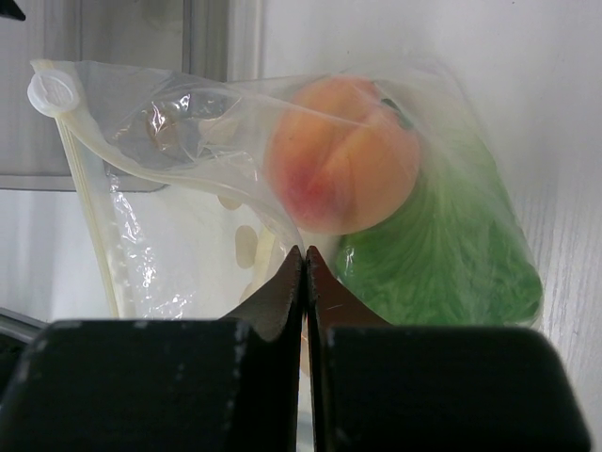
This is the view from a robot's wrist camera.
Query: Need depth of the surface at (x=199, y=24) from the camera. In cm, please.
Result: 38.7cm
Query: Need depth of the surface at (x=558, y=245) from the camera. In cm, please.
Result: 26.3cm
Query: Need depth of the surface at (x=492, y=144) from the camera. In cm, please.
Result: 28.0cm
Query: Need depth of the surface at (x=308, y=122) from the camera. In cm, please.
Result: 21.3cm
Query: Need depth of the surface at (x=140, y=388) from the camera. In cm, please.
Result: 2.9cm
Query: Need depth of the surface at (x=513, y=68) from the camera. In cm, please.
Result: 27.4cm
